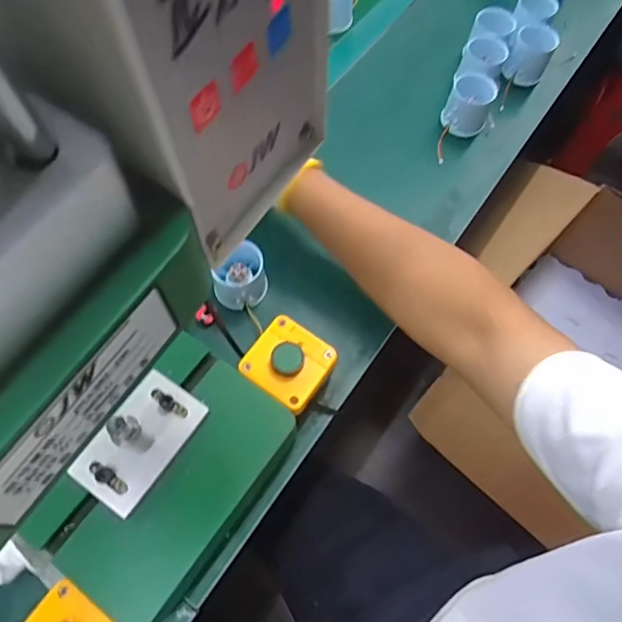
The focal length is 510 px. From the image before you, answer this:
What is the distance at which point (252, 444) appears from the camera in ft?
1.352

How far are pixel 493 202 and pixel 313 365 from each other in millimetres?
845

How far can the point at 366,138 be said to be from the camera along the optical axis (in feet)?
2.145

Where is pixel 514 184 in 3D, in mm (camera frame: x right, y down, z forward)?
(440, -273, 1094)

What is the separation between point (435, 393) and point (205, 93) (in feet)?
2.613

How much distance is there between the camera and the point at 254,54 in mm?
155

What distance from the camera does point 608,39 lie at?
1.167 m

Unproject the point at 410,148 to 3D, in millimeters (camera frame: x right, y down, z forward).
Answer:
(125, -204, 635)

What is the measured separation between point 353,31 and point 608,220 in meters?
0.654

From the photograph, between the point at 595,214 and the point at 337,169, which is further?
the point at 595,214

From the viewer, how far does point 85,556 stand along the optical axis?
0.362m

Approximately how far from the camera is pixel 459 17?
2.676ft

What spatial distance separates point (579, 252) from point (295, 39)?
116.2 centimetres

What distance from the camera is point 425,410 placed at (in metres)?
0.902

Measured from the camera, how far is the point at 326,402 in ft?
1.588

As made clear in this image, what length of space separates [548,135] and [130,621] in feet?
4.762

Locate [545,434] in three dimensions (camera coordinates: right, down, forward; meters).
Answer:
(0.149, 0.079, 0.322)

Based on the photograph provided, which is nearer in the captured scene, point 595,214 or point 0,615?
point 0,615

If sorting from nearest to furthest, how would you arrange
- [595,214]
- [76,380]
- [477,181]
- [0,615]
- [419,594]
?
[76,380]
[0,615]
[419,594]
[477,181]
[595,214]

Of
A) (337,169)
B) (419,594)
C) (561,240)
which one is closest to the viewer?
(419,594)

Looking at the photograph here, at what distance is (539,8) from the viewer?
2.237ft

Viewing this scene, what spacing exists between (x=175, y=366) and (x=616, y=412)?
12.62 inches

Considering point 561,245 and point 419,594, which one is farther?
point 561,245
